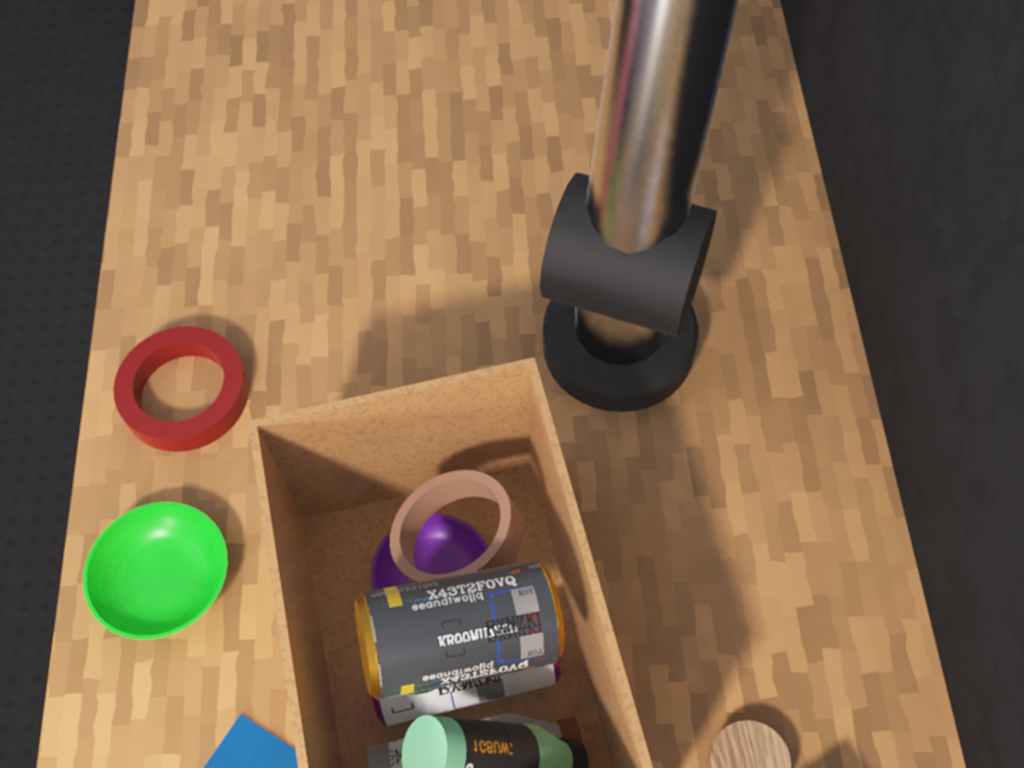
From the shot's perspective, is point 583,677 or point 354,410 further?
point 583,677

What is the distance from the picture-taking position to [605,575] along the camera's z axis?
90.4 cm

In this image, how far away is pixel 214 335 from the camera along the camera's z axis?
990 mm

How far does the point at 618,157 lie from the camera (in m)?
0.782

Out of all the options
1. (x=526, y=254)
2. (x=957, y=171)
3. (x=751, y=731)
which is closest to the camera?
(x=957, y=171)

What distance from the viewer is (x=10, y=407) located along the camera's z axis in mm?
2040

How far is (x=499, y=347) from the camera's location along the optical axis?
1005 millimetres

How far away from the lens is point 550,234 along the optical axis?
33.16 inches

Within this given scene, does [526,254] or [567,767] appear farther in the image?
[526,254]

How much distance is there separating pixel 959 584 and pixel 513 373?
1.141ft

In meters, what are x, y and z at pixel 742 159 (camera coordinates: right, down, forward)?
(0.218, -0.212, 1.097)

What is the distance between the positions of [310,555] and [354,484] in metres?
0.071

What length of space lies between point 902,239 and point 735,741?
0.394 meters

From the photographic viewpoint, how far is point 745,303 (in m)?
1.020

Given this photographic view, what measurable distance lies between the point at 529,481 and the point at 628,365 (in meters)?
0.125

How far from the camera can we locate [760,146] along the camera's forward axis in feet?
3.621

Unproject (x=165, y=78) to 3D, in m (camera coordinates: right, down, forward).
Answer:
(-0.348, -0.307, 1.165)
